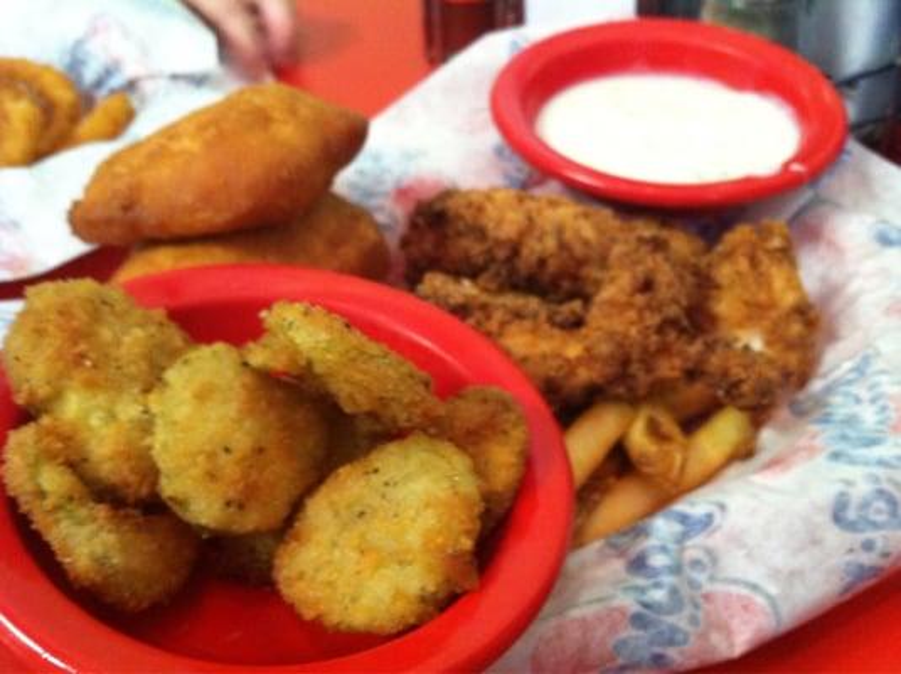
the tan fried pastry located at (x=221, y=169) depth value: 44.8 cm
camera-to-red plastic bowl located at (x=667, y=59) distance: 57.0 cm
the red bowl with white sauce located at (x=669, y=117) depth estimate: 55.0 cm
closer to camera (the surface at (x=576, y=344) vs the white dipping sauce located at (x=667, y=128)): the surface at (x=576, y=344)
camera-to-surface at (x=782, y=71) distance: 54.9 cm
lens-to-surface at (x=266, y=49) distance: 59.6 cm
measured distance the red plastic bowl located at (x=667, y=59) to the tan fried pastry located at (x=221, y=169): 18.1 cm
the surface at (x=762, y=361) z distance from camera: 45.1 cm
